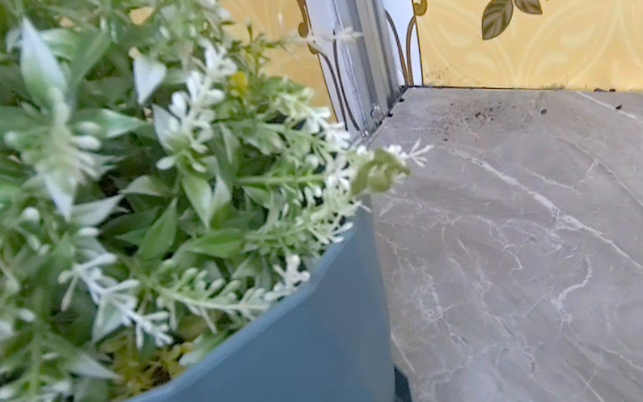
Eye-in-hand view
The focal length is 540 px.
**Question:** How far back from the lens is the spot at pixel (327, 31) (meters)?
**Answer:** roughly 0.503 m

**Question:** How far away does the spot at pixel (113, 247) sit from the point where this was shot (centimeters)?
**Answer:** roughly 14.6 cm

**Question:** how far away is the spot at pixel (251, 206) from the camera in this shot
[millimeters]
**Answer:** roughly 150 mm

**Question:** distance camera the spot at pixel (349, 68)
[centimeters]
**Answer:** roughly 51.4 cm

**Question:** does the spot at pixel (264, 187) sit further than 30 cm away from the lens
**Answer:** no

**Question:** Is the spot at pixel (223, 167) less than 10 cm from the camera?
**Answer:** no

